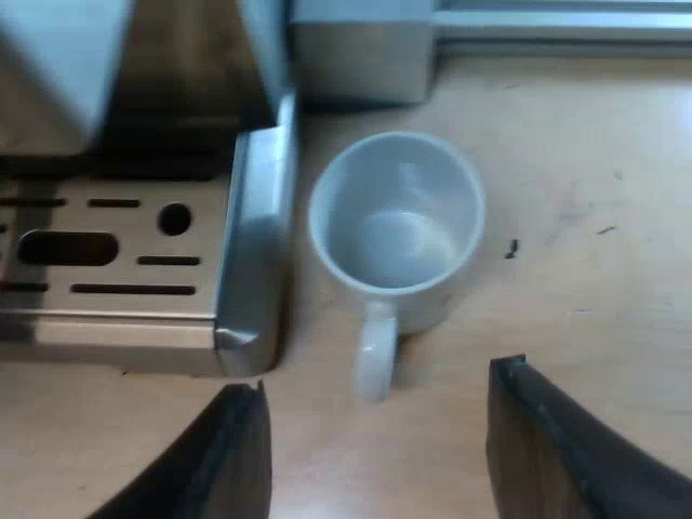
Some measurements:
- need distance point (x=528, y=427) to point (x=390, y=292)
Use cm.
- 20.2 centimeters
- Is point (x=390, y=292) out past 14 centimeters from the camera? (yes/no)
- yes
- Say whether point (x=189, y=119) is located less than 81 centimeters from the camera that shot this. (yes/no)
- yes
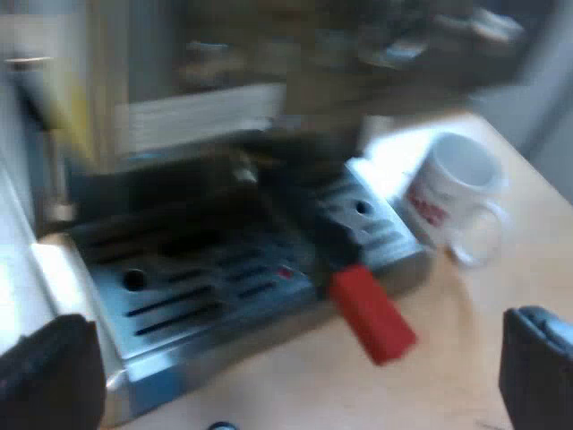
- need distance point (x=525, y=332) to point (x=493, y=305)
Use cm.
- 46.4 centimeters
- Is point (x=163, y=157) out past 10 centimeters from the camera? (yes/no)
- yes
- Say whether point (x=234, y=311) is located less than 20 centimeters from the camera that shot this. (yes/no)
- no
